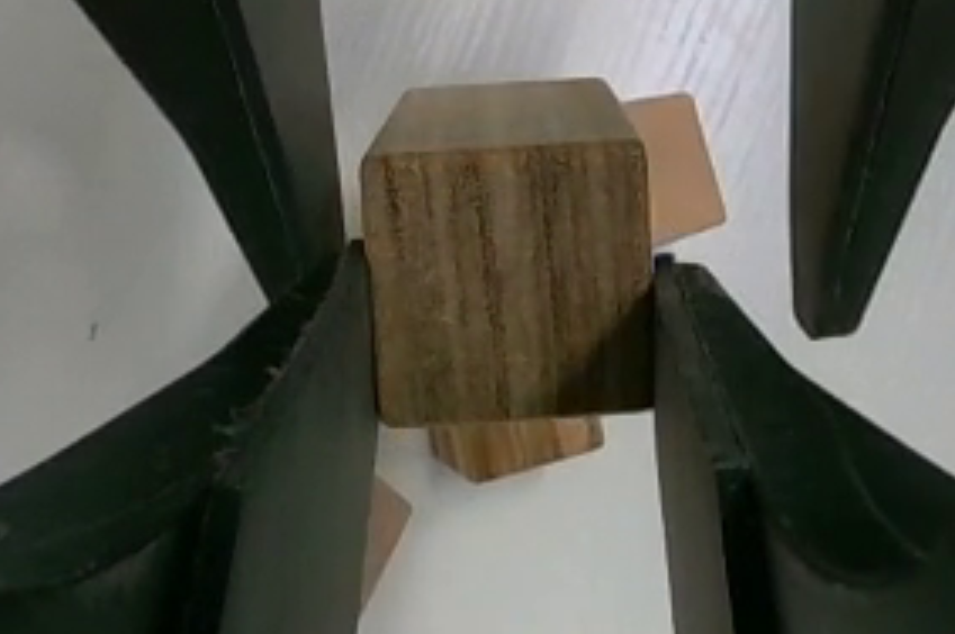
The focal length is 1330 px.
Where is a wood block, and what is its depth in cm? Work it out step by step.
Pixel: (507, 241)
Opposite edges: (368, 261), (648, 243)
Apparent size = sqrt((648 - 368)^2 + (261 - 243)^2) = 281 px
Actual size: about 2.9 cm
Depth = focal length * actual size / apparent size = 1330 * 2.9 / 281 = 13.7 cm
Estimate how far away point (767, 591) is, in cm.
6.2
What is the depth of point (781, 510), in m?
0.078
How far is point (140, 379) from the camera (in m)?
0.267
